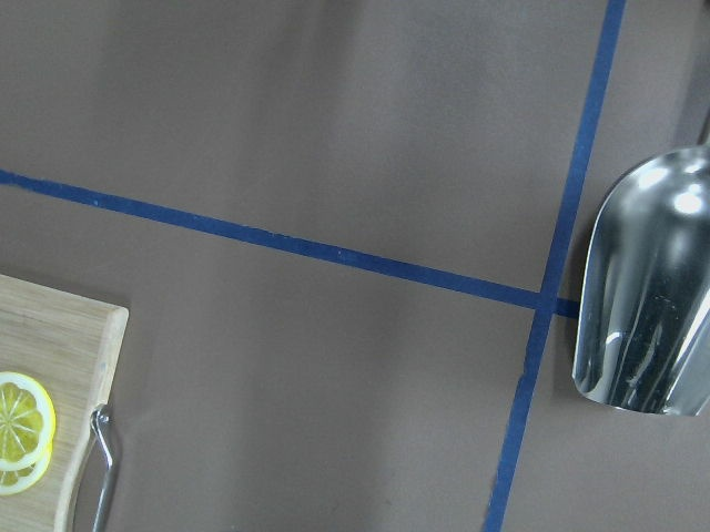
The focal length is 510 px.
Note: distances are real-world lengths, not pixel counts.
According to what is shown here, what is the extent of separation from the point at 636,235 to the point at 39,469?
0.366 meters

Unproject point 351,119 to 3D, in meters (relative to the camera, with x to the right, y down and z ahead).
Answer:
(-0.003, -0.089, 0.314)

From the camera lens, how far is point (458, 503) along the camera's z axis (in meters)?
0.304

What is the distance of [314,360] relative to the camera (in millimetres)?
314

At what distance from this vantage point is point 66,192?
0.331 meters

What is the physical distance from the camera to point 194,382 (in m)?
0.321

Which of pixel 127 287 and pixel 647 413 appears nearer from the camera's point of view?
pixel 647 413

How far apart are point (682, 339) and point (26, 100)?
0.421 meters

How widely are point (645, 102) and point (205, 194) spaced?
268 mm

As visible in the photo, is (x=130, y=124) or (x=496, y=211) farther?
(x=130, y=124)

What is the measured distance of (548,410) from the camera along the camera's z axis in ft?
0.984

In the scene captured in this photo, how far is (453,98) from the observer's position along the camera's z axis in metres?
0.309

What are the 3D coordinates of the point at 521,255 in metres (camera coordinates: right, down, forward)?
(0.098, -0.005, 0.303)

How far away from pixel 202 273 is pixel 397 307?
12.4 cm

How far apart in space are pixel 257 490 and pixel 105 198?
0.208 metres

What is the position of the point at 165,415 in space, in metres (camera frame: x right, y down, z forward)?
(-0.120, 0.095, 0.322)

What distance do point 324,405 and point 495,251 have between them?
13.9cm

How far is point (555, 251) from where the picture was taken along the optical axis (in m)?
0.301

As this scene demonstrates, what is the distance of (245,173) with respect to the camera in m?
0.320

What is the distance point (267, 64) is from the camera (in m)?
0.320
